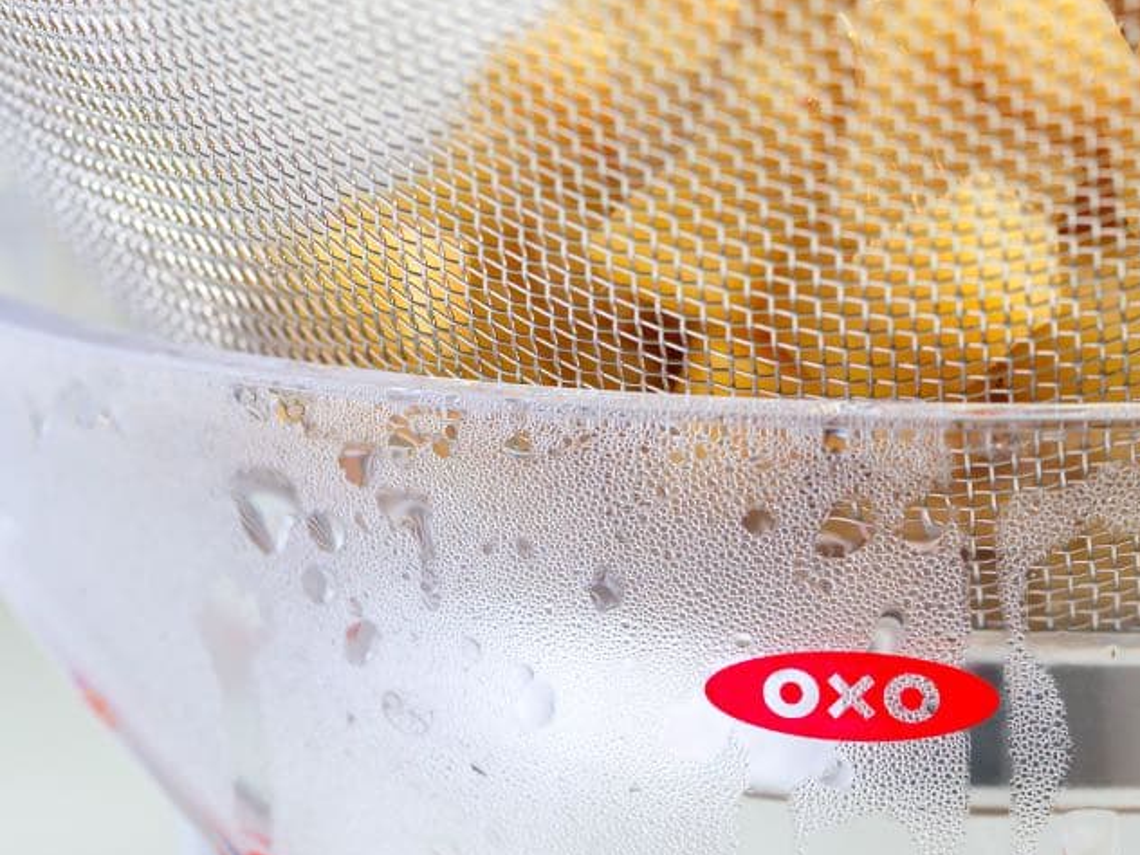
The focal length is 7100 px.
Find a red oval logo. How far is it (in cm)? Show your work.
Position in the image: (852, 695)
Edges: (709, 688), (998, 702)
Size in the image = sqrt((998 - 709)^2 + (702 - 688)^2) = 289 px
Actual size: about 1.9 cm
Distance from the camera = focal length * actual size / size in the image = 7100 * 1.9 / 289 = 46.7 cm
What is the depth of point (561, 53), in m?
0.466
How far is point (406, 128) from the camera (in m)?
0.472
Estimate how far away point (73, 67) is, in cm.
48.8
